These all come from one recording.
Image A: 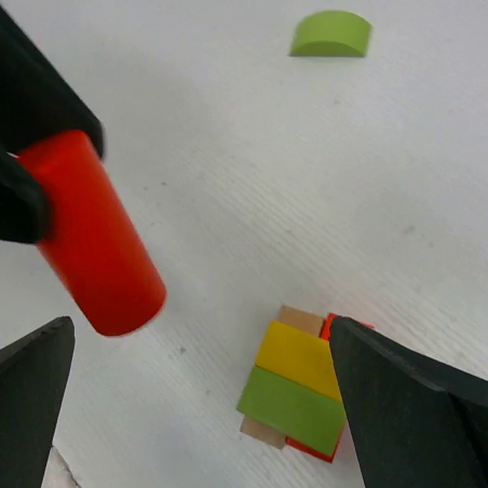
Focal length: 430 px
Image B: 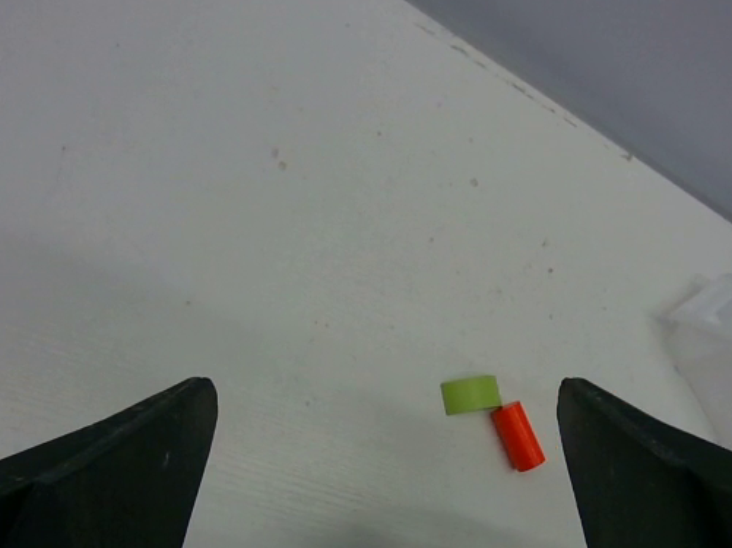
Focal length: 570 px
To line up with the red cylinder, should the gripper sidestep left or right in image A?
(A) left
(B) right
(A)
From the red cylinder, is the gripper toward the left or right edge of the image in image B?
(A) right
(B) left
(B)
